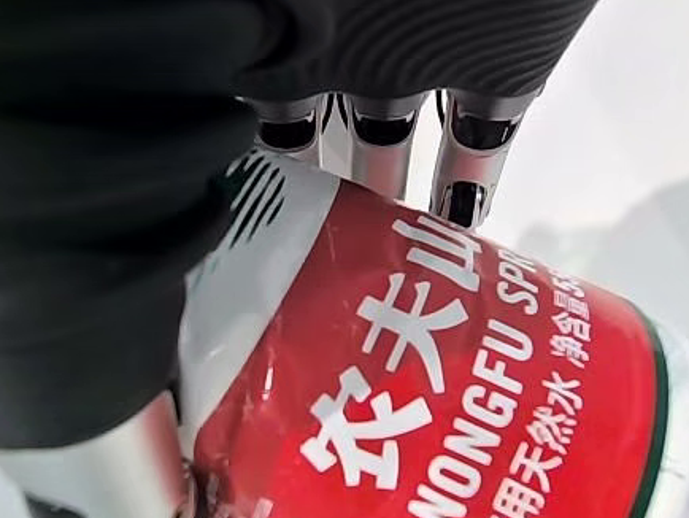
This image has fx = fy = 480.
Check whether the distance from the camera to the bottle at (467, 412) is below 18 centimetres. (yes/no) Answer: Yes
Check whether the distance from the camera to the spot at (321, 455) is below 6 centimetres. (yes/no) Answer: No
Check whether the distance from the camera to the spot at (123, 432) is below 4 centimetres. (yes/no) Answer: No
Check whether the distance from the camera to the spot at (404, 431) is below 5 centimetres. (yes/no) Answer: No
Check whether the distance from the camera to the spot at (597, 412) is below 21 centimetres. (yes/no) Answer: Yes
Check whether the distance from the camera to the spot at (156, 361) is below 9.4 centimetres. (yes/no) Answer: Yes
